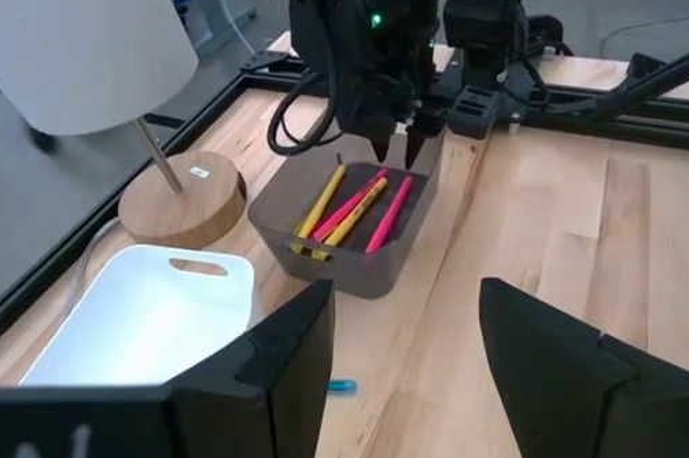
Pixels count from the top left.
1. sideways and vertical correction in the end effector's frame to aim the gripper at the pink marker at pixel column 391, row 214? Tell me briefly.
Go 0.5 inches to the right and 3.9 inches down.
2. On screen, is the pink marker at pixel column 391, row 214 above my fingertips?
Yes.
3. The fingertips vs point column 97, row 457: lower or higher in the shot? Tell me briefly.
In the shot, the fingertips appear higher than point column 97, row 457.
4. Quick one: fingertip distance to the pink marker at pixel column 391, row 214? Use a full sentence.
From the fingertips, the distance to the pink marker at pixel column 391, row 214 comes to 14.6 inches.
